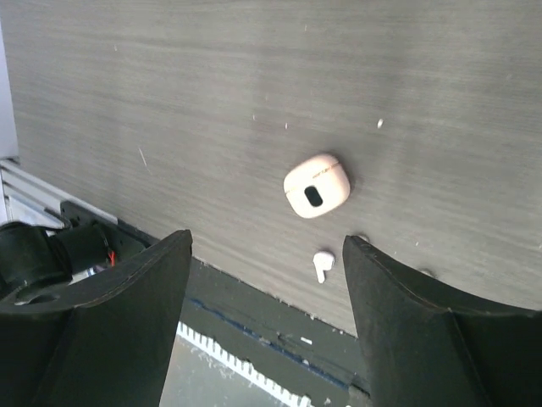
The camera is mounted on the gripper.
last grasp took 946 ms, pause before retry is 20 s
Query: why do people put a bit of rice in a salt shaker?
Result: the rice soaks up moisture so the salt doesn't clump.
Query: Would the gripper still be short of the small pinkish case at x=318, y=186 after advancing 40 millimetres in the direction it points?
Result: Yes
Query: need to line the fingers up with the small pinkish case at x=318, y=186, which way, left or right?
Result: From what I can see, right.
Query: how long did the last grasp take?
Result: 946 ms
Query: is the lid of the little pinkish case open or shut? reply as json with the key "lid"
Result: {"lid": "shut"}
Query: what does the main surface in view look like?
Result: it's a flat greyish surface with a streaky wood-grain look.
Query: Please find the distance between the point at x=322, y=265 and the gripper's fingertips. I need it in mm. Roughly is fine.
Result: 151 millimetres away.
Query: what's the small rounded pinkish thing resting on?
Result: it's resting on the grey wood-look surface.
